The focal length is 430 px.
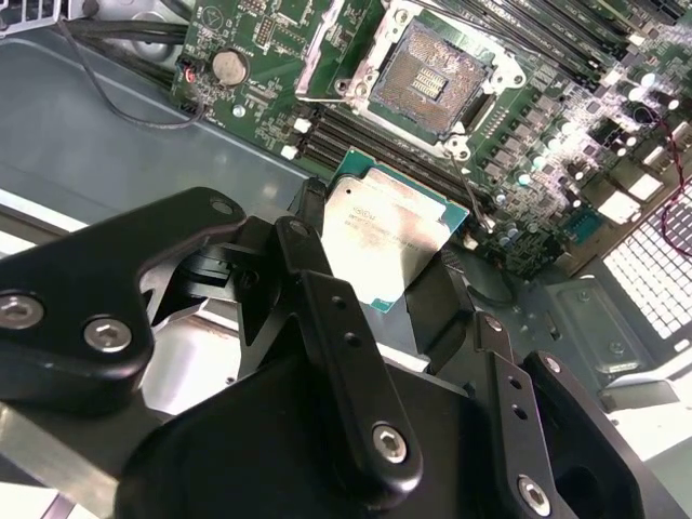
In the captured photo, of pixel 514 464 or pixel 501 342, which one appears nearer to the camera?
pixel 514 464

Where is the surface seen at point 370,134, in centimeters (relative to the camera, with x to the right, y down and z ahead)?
(1.7, -8.1, 28.4)

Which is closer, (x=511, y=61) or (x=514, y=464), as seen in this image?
(x=514, y=464)

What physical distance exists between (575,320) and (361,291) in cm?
17.6

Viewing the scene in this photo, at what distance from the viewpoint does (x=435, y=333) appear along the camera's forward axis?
0.461ft

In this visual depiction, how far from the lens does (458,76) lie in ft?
0.856

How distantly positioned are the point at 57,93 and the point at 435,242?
21.9 cm

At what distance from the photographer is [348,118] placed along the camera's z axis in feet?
0.916

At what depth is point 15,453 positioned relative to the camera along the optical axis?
0.060 meters

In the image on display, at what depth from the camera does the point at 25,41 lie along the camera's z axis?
25.0cm

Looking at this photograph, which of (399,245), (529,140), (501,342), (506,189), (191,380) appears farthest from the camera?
(191,380)

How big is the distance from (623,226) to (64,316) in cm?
32.4

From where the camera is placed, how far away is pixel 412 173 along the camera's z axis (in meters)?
0.299

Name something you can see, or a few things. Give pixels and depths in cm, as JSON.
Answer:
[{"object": "cpu", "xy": [385, 243], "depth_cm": 15.4}]

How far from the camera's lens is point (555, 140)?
10.89 inches

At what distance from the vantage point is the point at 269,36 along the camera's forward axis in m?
0.254

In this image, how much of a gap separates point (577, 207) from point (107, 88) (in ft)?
1.063

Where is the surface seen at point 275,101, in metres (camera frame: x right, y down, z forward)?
(-0.045, -0.100, 0.276)
